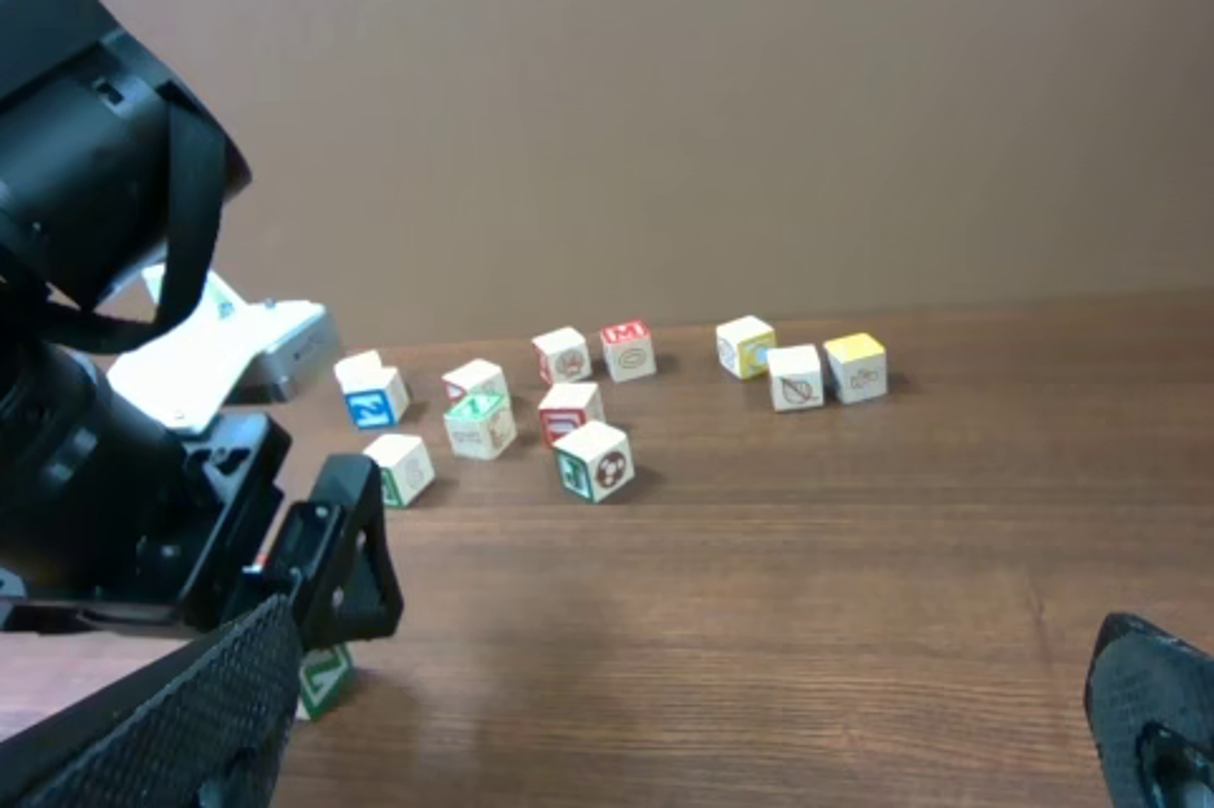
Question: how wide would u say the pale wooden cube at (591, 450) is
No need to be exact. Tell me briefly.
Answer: 4 centimeters, roughly.

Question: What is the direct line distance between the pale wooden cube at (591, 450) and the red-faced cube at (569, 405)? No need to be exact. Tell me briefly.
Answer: Roughly 5 centimeters in a straight line.

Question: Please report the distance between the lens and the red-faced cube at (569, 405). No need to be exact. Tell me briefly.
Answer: Somewhere near 49 centimeters.

